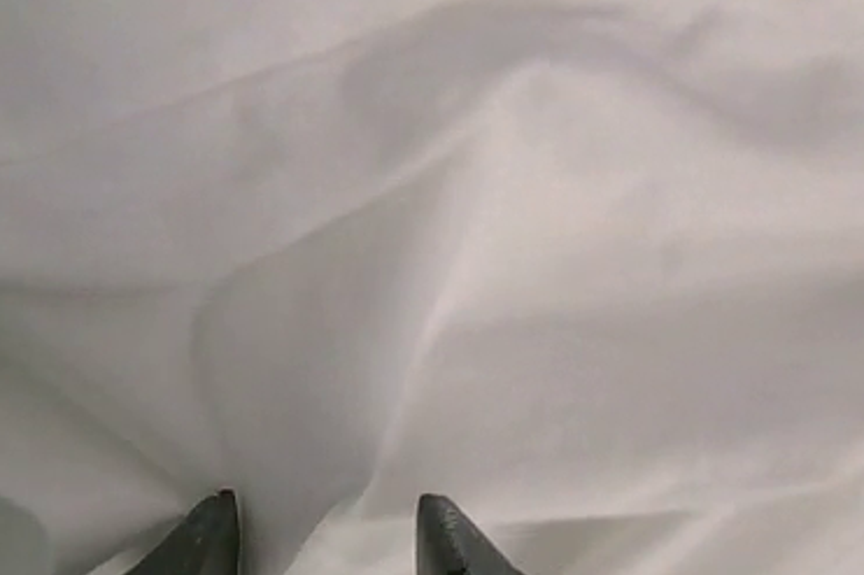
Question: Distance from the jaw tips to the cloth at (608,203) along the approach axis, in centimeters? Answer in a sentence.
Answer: Along the gripper's pointing direction, the cloth at (608,203) lies ahead of the fingertips by 4.6 centimeters.

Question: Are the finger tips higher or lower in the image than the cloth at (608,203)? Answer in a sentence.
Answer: The finger tips are lower in the image.

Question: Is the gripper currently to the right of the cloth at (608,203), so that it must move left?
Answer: No.

